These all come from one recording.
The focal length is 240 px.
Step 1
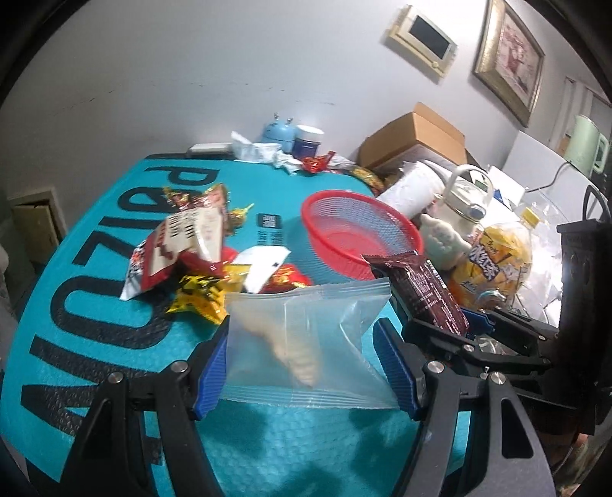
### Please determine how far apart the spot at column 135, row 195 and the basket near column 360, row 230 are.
Measured in 3D, the distance from the spot at column 135, row 195 to the basket near column 360, row 230 is 41 centimetres.

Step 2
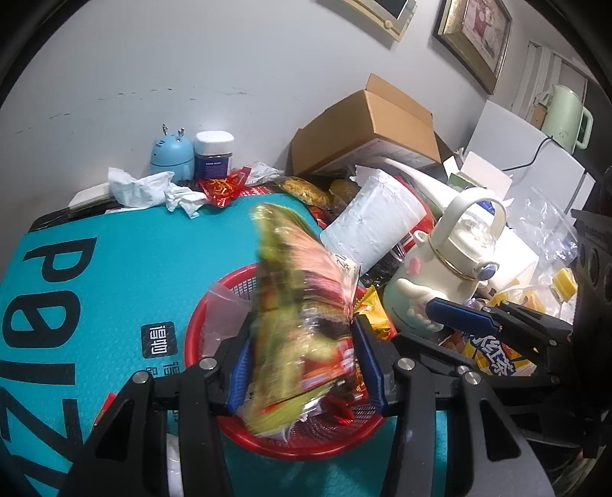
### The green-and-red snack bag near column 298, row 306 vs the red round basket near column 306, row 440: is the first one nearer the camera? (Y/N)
Y

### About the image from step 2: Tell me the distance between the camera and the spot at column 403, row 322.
From the lens, the spot at column 403, row 322 is about 25 centimetres away.

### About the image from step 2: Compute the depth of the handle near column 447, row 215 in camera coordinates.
The handle near column 447, row 215 lies at roughly 19 centimetres from the camera.

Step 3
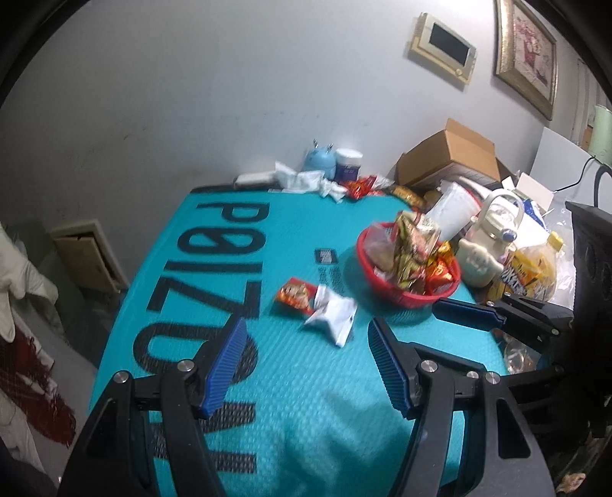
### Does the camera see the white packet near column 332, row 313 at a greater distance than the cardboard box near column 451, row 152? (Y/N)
N

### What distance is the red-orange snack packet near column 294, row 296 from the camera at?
The depth of the red-orange snack packet near column 294, row 296 is 31 centimetres.

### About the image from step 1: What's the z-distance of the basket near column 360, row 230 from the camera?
The basket near column 360, row 230 sits 39 centimetres from the camera.

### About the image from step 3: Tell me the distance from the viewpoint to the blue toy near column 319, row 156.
Measured from the camera, the blue toy near column 319, row 156 is 56 centimetres away.

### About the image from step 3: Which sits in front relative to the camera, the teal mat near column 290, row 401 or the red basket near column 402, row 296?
Of the teal mat near column 290, row 401 and the red basket near column 402, row 296, the shallower in depth is the teal mat.

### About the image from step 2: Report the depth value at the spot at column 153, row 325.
The spot at column 153, row 325 appears at a camera distance of 20 centimetres.

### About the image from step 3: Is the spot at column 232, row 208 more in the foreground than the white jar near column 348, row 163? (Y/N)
Y

